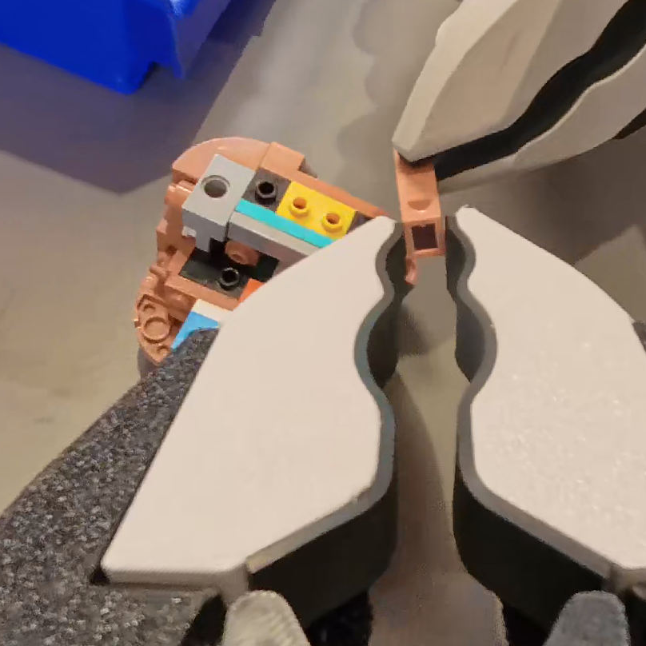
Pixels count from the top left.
### please estimate depth for pixel column 578, row 458
Tell me briefly.
7.2 centimetres, roughly.

### Checking: how far is pixel column 213, row 628 from my camera right now? Tell me briefly.
Roughly 6.7 centimetres from the viewpoint.

### Find the distance between pixel column 617, row 431 and the camera. Tell me briefly.
Its depth is about 7.4 centimetres.

### Which of pixel column 466, row 245 or pixel column 498, row 359 is the shorter distance from the camera? Tell me briefly.
That would be pixel column 498, row 359.

### Where along the depth axis is pixel column 538, row 424, counting from the camera? Tell me briefly.
7.7 centimetres or so.

### How far off is pixel column 538, row 424 from pixel column 498, row 359? Tell me briefly.
About 1.3 centimetres apart.

### how far is it pixel column 466, row 245 to pixel column 97, row 551
Tell me briefly.
It's about 7.2 centimetres.

